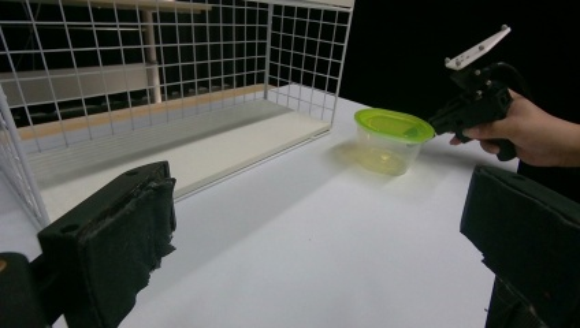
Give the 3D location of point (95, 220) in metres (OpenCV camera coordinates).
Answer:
(-0.040, 0.012, 0.060)

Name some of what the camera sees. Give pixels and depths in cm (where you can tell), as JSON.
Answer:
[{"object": "lime-green lid", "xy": [391, 125], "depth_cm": 43.9}, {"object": "white wire basket", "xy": [301, 55]}]

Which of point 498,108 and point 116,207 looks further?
point 498,108

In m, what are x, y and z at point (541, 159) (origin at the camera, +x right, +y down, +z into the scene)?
(0.328, -0.007, 0.385)

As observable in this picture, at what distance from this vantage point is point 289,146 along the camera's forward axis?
0.43 m

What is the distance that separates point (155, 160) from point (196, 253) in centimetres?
14.1

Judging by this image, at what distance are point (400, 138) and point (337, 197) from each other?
11.4 centimetres

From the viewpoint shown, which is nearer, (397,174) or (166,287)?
(166,287)

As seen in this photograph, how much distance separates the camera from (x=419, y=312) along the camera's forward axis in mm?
218

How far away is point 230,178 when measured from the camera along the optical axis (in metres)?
0.35

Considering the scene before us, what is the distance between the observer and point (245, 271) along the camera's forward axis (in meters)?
0.23

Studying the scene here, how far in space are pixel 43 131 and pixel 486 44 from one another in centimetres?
58.7

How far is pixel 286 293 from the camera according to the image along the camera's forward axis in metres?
0.22

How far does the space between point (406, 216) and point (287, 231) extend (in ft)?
0.44

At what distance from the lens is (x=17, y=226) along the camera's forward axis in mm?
249

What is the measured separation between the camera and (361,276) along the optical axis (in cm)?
24.2

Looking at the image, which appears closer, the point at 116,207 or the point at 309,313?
the point at 116,207

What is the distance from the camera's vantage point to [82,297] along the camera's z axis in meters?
0.06
